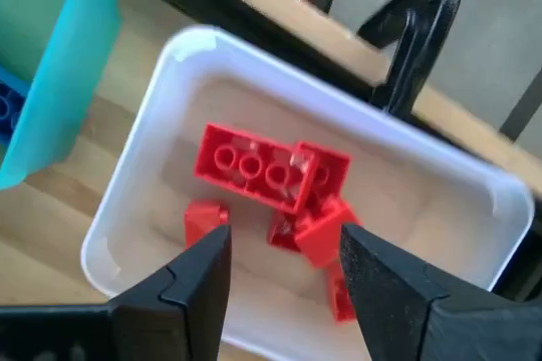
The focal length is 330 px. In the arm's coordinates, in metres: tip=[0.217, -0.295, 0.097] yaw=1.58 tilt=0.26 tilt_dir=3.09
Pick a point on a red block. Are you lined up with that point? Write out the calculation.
Red block: at (264, 169)
Spot straight below the gripper: (276, 204)
Offset right in the image ≈ -0.006 m
Offset up in the image ≈ 0.018 m
Image right, in the arm's axes = (cos(yaw), sin(yaw)) = (cos(1.58), sin(1.58)) = (-0.009, 1.000)
Image up, in the arm's axes = (-sin(yaw), cos(yaw)) = (-1.000, -0.009)
Move = offset right × image right + offset up × image up = -0.006 × (-0.009, 1.000) + 0.018 × (-1.000, -0.009) = (-0.018, -0.006) m
Target = tip + move = (0.217, -0.295) + (-0.018, -0.006) = (0.199, -0.301) m
Distance to move = √((-0.018)² + (-0.006)²) = 0.019 m
Lined up (within 0.02 m)? 0.019 < 0.02, so yes
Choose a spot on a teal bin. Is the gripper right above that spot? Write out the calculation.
Teal bin: at (49, 56)
Spot straight below the gripper: (276, 204)
Offset right in the image ≈ -0.097 m
Offset up in the image ≈ 0.068 m
Image right, in the arm's axes = (cos(yaw), sin(yaw)) = (cos(1.58), sin(1.58)) = (-0.009, 1.000)
Image up, in the arm's axes = (-sin(yaw), cos(yaw)) = (-1.000, -0.009)
Move = offset right × image right + offset up × image up = -0.097 × (-0.009, 1.000) + 0.068 × (-1.000, -0.009) = (-0.067, -0.098) m
Target = tip + move = (0.217, -0.295) + (-0.067, -0.098) = (0.150, -0.393) m
Distance to move = √((-0.067)² + (-0.098)²) = 0.119 m
Lined up (within 0.02 m)? 0.119 ≥ 0.02, so no
